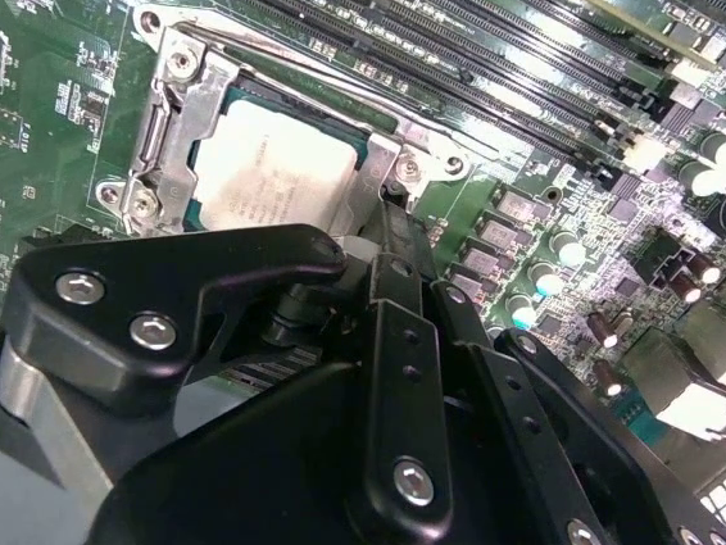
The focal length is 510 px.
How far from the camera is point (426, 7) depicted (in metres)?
0.13

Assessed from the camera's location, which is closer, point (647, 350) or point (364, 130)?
point (364, 130)

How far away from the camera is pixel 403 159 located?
0.15 m

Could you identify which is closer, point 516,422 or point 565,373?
point 516,422

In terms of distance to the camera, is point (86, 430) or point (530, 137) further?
point (530, 137)

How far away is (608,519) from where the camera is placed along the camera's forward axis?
0.09 m

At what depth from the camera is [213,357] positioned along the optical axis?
95mm

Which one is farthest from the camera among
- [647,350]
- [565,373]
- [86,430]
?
[647,350]

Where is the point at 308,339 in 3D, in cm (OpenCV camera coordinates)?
(-1.2, 1.4, 11.0)

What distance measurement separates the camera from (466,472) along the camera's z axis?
0.08 metres

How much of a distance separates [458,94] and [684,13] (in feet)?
0.20

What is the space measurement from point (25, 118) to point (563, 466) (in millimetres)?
172

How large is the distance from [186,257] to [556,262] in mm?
123

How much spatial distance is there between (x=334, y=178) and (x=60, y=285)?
9.1cm

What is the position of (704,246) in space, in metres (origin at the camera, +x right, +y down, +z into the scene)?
(0.110, -0.008, 0.162)

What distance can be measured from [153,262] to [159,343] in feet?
0.06

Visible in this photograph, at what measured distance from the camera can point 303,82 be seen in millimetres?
140

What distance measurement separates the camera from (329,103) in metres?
0.14

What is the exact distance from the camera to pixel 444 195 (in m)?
0.16

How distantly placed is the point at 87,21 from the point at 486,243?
134 millimetres

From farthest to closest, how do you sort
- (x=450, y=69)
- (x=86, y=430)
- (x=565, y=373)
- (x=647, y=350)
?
1. (x=647, y=350)
2. (x=450, y=69)
3. (x=565, y=373)
4. (x=86, y=430)

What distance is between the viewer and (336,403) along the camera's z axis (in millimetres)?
80

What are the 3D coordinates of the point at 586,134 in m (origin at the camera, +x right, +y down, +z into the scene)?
(0.064, -0.039, 0.143)
